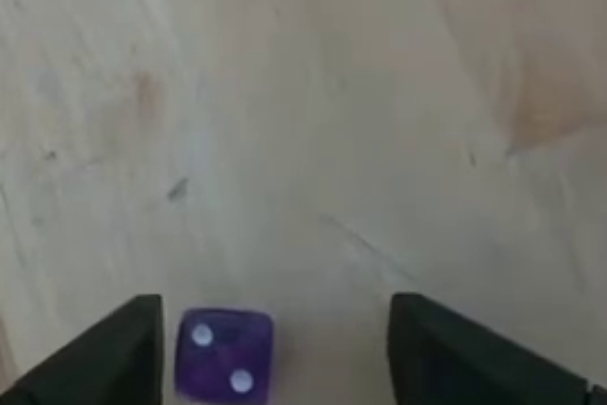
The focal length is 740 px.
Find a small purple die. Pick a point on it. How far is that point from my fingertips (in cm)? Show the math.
Where the fingertips would meet: at (283, 321), depth ≈ 11.0 cm
Small purple die: at (225, 358), depth ≈ 10.2 cm
Forward = object depth - fingertip depth = 10.2 - 11.0 = -0.8 cm
Right of the fingertips ≈ -0.9 cm
Down from the fingertips ≈ 0.4 cm
Total distance = sqrt(forward^2 + right^2 + down^2) = sqrt((-0.8)^2 + (-0.9)^2 + 0.4^2) = 1.3 cm
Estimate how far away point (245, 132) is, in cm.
12.4
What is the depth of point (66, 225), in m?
0.123
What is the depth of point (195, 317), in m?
0.105
